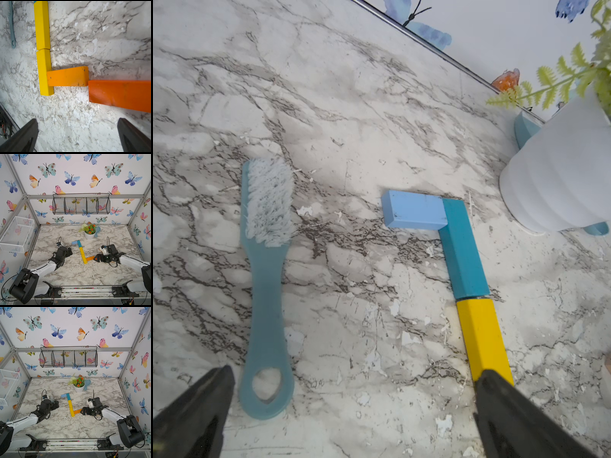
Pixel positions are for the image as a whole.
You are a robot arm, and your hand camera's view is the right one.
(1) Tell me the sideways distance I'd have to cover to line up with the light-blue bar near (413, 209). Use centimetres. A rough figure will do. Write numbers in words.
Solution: Right: six centimetres.
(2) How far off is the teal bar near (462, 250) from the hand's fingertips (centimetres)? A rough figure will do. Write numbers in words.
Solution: Eighteen centimetres.
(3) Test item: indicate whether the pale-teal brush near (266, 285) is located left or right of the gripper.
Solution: Left.
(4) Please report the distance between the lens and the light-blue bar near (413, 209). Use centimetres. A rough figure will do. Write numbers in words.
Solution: Twenty-three centimetres.
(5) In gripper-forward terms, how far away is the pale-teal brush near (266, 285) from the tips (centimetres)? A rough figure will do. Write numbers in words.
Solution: Eight centimetres.
